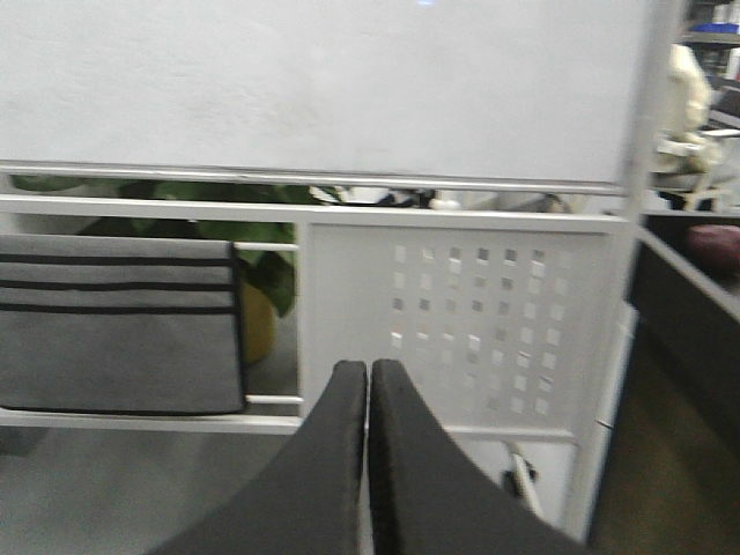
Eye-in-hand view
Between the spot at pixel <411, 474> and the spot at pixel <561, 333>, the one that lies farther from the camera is the spot at pixel <561, 333>.
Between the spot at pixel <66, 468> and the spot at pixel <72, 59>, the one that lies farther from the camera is the spot at pixel <66, 468>.
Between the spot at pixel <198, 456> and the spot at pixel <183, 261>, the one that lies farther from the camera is the spot at pixel <198, 456>.
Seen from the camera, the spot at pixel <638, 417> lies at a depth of 87.4 cm.
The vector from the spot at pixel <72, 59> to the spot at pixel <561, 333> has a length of 75.4 cm.
